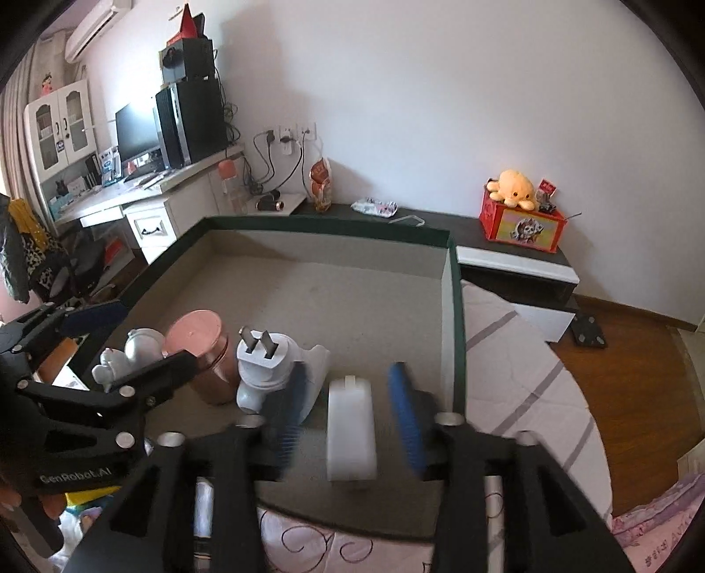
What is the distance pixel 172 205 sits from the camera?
761 millimetres

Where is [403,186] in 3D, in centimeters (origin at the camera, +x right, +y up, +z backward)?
(23.7, 48.5, -105.4)

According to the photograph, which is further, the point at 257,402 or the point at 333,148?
the point at 333,148

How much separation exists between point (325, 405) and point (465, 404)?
9.2cm

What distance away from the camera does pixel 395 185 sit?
3.480 ft

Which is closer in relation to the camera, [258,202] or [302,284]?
[302,284]

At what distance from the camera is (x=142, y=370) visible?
9.5cm

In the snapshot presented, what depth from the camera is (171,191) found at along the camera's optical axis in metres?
0.75

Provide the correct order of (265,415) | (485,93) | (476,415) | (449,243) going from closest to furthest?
(265,415) → (476,415) → (449,243) → (485,93)

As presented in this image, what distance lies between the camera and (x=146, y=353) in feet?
0.51

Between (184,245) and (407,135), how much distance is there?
970 millimetres

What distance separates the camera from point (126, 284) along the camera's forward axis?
59.32 inches

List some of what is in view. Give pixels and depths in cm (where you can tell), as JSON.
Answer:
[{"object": "white plug adapter", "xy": [265, 366], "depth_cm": 13.0}, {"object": "rose-gold jar", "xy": [212, 353], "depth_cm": 14.1}, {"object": "white rectangular block", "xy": [350, 428], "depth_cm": 12.0}, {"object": "monitor", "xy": [137, 128]}, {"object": "orange plush octopus", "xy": [516, 190], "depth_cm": 76.0}]

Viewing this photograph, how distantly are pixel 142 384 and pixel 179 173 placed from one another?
0.96 metres

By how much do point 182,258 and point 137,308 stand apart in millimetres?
78

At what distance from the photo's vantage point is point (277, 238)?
0.27m

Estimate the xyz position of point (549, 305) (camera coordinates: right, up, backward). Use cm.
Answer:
(75.8, -1.3, -81.4)

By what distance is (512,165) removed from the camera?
85.4 centimetres
